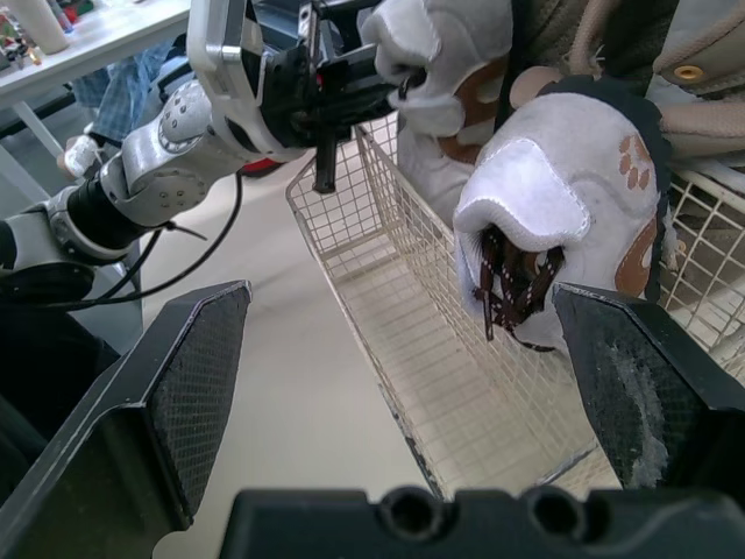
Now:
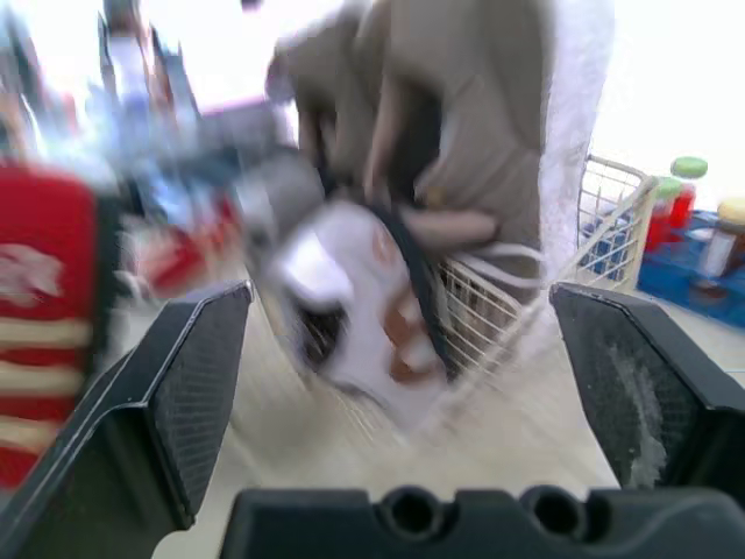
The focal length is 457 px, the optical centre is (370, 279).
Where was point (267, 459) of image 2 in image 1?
[393, 380]
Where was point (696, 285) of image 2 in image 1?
out of view
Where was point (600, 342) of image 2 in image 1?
on the gripper
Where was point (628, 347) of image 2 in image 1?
on the gripper
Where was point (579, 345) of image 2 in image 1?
on the gripper
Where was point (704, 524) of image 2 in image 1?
on the gripper
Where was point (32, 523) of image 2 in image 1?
on the gripper
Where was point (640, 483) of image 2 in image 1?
on the gripper
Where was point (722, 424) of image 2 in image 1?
on the gripper
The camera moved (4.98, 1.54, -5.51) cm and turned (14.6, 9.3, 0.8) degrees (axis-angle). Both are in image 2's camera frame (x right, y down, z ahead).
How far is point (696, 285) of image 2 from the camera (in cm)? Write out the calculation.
Same point in image 1: out of view, so can't triangulate
Depth ≈ 44.6 cm
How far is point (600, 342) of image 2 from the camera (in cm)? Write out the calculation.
Same point in image 1: it moves with the camera, so can't triangulate
Depth ≈ 8.2 cm
